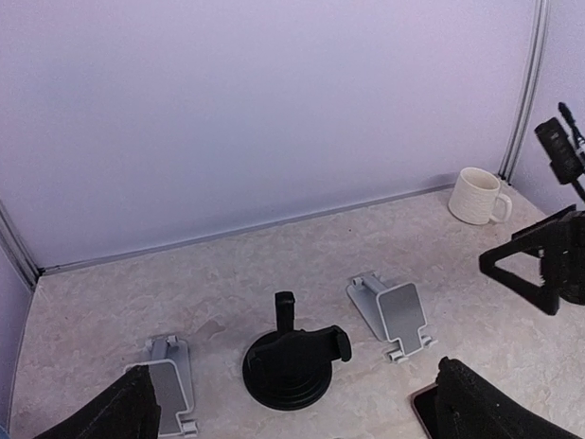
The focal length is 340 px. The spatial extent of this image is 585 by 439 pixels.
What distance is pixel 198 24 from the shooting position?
16.45 inches

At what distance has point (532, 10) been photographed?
21.49 inches

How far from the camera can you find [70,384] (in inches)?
13.93

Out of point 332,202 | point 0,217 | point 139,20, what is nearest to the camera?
point 139,20

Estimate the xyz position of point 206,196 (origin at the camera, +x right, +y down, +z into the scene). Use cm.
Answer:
(-15.4, -4.2, 58.9)

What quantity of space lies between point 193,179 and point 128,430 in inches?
20.43

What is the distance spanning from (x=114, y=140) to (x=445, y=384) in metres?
0.54

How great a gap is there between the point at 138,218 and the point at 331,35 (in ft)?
1.52

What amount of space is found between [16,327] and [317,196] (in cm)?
65.0

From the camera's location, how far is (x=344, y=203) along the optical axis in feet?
2.30

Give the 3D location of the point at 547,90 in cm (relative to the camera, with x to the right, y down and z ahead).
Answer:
(64.2, -32.5, 62.7)

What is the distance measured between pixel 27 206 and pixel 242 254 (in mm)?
414

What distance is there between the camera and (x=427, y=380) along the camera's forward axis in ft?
1.22

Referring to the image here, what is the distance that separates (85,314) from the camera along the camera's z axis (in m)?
0.46

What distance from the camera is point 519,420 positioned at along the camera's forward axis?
5.4cm

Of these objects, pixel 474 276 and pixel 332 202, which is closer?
pixel 474 276

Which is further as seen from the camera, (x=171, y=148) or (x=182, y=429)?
(x=171, y=148)

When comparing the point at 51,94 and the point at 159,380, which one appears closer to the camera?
the point at 159,380

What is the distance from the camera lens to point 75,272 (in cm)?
53.0

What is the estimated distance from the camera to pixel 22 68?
35.0 cm

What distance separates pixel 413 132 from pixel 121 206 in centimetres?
58.7

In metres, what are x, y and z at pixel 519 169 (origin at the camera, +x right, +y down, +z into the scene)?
(0.637, -0.140, 0.785)

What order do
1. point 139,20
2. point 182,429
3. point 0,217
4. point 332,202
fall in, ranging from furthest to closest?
point 332,202
point 0,217
point 139,20
point 182,429
